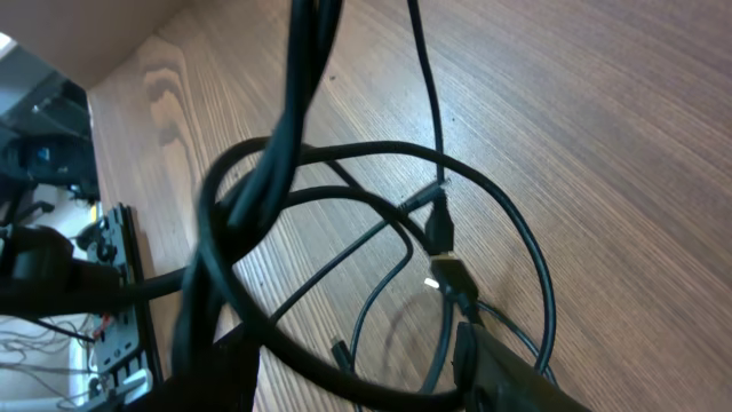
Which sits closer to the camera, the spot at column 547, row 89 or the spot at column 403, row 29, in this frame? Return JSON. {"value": "spot at column 547, row 89"}
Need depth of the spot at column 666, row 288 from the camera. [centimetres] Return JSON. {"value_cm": 28.0}
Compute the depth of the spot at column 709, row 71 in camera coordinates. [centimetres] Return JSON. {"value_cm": 32.6}
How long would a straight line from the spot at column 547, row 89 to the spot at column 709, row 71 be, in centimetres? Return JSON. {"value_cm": 12.9}
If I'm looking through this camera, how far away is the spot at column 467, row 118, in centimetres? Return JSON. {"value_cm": 40.3}
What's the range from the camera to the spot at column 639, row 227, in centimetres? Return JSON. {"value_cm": 30.2}
